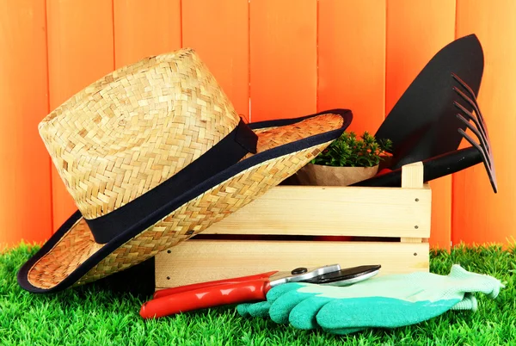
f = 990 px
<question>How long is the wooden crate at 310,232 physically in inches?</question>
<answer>It's about 10.4 inches long.</answer>
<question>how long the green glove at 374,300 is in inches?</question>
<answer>It's about 8.6 inches long.</answer>
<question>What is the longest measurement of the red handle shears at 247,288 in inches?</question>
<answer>8.4 inches, roughly.</answer>
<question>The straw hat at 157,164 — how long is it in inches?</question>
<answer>It comes to about 13.3 inches.</answer>
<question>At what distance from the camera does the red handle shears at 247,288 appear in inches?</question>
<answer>Somewhere near 34.5 inches.</answer>
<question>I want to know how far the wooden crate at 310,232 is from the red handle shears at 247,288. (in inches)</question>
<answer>Around 4.0 inches, point to point.</answer>
